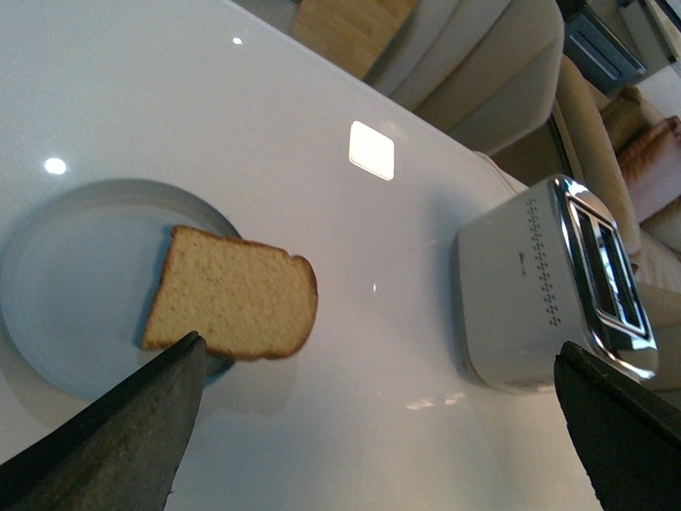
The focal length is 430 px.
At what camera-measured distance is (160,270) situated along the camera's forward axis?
383mm

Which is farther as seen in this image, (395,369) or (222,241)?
(395,369)

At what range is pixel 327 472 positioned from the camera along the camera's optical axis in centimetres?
40.5

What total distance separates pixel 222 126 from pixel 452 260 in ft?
1.240

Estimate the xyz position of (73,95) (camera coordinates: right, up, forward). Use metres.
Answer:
(-0.260, 0.162, 0.411)

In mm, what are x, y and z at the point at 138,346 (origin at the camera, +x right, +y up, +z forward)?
(-165, -70, 348)

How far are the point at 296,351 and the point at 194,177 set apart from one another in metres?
0.219

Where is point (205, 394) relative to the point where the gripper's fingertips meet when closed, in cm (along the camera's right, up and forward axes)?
(-12.5, -9.4, 26.5)

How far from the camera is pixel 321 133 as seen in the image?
59.9 centimetres

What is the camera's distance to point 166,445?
8.2 cm

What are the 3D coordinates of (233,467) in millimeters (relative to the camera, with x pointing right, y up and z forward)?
(-90, -175, 357)

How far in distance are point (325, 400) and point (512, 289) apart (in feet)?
0.867

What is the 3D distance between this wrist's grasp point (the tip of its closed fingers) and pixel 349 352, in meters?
0.382

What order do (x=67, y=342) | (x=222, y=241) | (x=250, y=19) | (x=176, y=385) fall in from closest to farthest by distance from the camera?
(x=176, y=385)
(x=67, y=342)
(x=222, y=241)
(x=250, y=19)

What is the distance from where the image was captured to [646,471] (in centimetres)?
7.4

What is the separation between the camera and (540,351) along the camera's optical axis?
1.528 ft

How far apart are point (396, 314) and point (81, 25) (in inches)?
18.93

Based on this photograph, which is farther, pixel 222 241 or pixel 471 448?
pixel 471 448

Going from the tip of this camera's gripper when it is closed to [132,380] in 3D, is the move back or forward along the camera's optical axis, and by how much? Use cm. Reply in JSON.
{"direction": "back", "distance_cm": 2.2}

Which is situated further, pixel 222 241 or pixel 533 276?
pixel 533 276

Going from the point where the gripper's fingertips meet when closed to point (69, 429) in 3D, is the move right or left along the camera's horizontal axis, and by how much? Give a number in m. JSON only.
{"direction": "left", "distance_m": 0.052}

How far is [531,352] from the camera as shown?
47.5cm

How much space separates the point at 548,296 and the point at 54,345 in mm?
472

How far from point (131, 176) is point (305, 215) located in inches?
7.76

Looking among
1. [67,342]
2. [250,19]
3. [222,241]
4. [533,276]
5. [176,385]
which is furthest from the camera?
[250,19]

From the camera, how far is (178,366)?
0.275 ft

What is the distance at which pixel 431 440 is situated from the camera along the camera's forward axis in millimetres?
492
